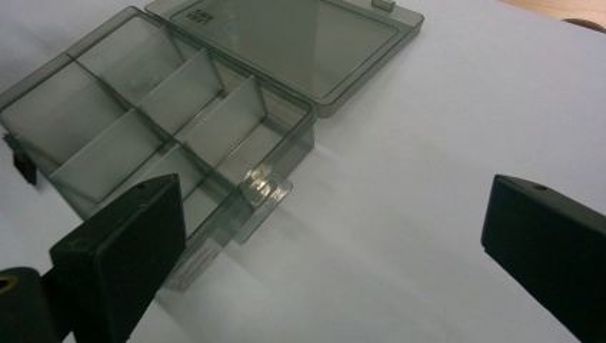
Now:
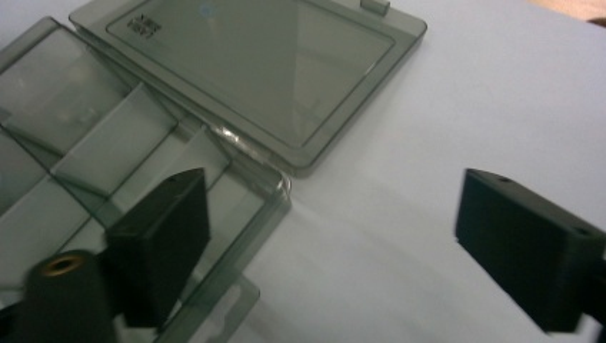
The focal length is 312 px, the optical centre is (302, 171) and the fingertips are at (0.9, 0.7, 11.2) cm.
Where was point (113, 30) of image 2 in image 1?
[176, 19]
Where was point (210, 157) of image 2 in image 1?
[251, 109]
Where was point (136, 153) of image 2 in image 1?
[190, 109]
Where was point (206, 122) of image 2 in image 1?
[253, 73]
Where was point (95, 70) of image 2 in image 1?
[164, 44]
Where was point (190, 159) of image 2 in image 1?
[233, 110]
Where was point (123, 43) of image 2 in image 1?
[184, 27]
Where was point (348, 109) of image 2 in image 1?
[360, 75]
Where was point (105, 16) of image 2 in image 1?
[170, 9]
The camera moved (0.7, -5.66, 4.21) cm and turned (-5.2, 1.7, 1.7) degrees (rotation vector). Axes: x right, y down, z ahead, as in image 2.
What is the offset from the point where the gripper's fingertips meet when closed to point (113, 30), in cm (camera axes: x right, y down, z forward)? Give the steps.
In image 1: (176, 19)
Lens distortion: small
Corrected for the turn = (176, 19) rotated by (5.2, -1.7, -1.7) degrees = (153, -16)
Disparity in y = -16 - 30 = -46 px
Pixels from centre = -16 - 171 = -187 px
Depth = (focal length * move down - pixels from centre * move ahead) / disparity = (312 * (-5.66) - (-187) * 4.21) / (-46) = (-1765.92 - (-787.27)) / (-46) = -978.65 / (-46) = 21.3 cm
Right of the camera = (x - centre x) * depth / focal length = (113 - 302) * 21.3 / 312 = -12.9 cm
Down from the camera = (y - centre y) * depth / focal length = (30 - 171) * 21.3 / 312 = -9.6 cm
From the fingertips = (right, down, depth) - fingertips = (-12.9, -9.6, 21.3) - (0.9, 0.7, 11.2) = (-13.8, -10.3, 10.1) cm
Would the fingertips close on that exact spot? no
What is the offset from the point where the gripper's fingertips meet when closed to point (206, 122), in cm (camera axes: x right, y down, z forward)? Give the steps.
In image 1: (253, 73)
Lens distortion: small
Corrected for the turn = (253, 73) rotated by (5.2, -1.7, -1.7) degrees = (238, 42)
Disparity in y = 42 - 122 = -80 px
Pixels from centre = 42 - 171 = -129 px
Depth = (focal length * move down - pixels from centre * move ahead) / disparity = (312 * (-5.66) - (-129) * 4.21) / (-80) = (-1765.92 - (-543.09)) / (-80) = -1222.83 / (-80) = 15.3 cm
Right of the camera = (x - centre x) * depth / focal length = (206 - 302) * 15.3 / 312 = -4.7 cm
Down from the camera = (y - centre y) * depth / focal length = (122 - 171) * 15.3 / 312 = -2.4 cm
From the fingertips = (right, down, depth) - fingertips = (-4.7, -2.4, 15.3) - (0.9, 0.7, 11.2) = (-5.6, -3.1, 4.1) cm
Would the fingertips close on that exact spot? no
